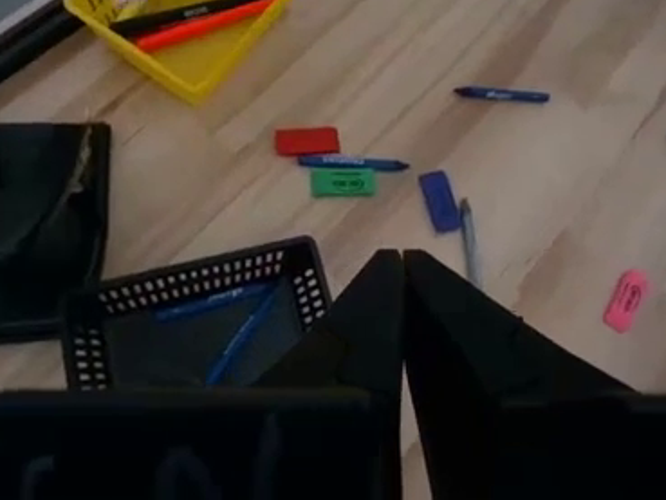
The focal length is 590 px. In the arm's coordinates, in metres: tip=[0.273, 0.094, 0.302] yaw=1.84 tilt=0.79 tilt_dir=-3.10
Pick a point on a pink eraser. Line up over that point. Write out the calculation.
Pink eraser: at (629, 295)
Spot straight below the gripper: (266, 392)
Error right in the picture: about 0.283 m
Error up in the picture: about 0.079 m
Picture right, in the arm's axes = (cos(yaw), sin(yaw)) = (cos(1.84), sin(1.84)) = (-0.266, 0.964)
Picture up, in the arm's axes = (-sin(yaw), cos(yaw)) = (-0.964, -0.266)
Move = error right * picture right + error up * picture up = 0.283 * (-0.266, 0.964) + 0.079 * (-0.964, -0.266) = (-0.151, 0.252) m
Goal = tip + move = (0.273, 0.094) + (-0.151, 0.252) = (0.122, 0.346) m
Distance to move = sqrt((-0.151)^2 + 0.252^2) = 0.294 m
Already lined up (within 0.02 m)? 0.294 >= 0.02, so no
